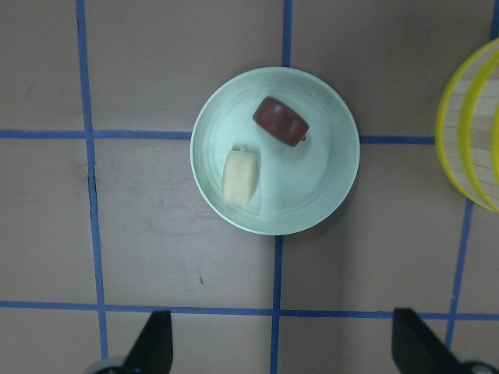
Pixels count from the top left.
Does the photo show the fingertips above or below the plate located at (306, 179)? below
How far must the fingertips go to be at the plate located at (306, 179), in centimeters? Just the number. 26.5
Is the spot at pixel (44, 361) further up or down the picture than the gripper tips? down
